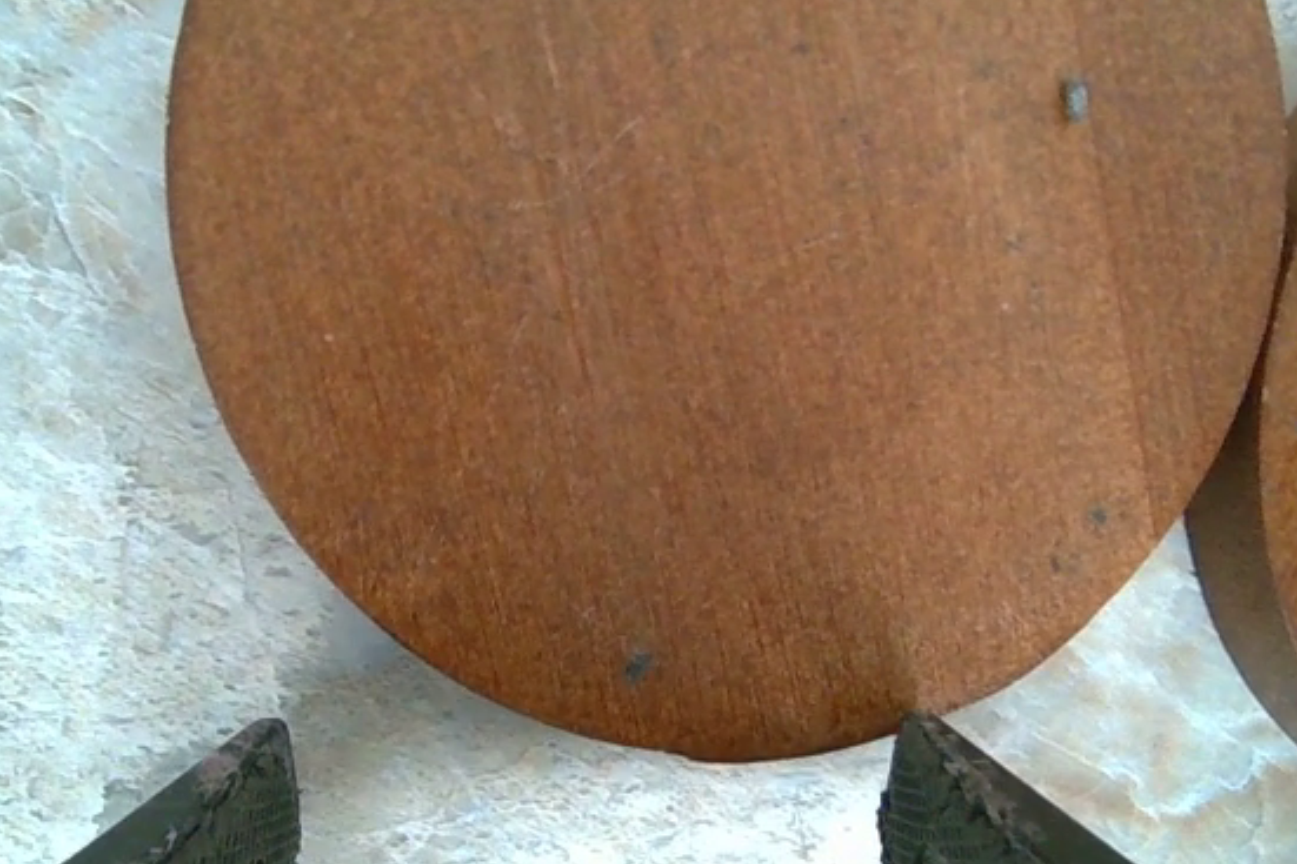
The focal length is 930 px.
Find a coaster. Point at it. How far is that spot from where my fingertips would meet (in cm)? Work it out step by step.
Where the fingertips would meet: at (589, 767), depth ≈ 9.6 cm
Coaster: at (721, 304), depth ≈ 8.7 cm
Forward = object depth - fingertip depth = 8.7 - 9.6 = -0.9 cm
Right of the fingertips ≈ 1.2 cm
Down from the fingertips ≈ -4.6 cm
Distance = √(forward² + right² + down²) = √((-0.9)² + 1.2² + (-4.6)²) = 4.8 cm
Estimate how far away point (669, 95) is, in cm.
8.4
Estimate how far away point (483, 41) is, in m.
0.08
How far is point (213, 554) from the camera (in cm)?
9.5
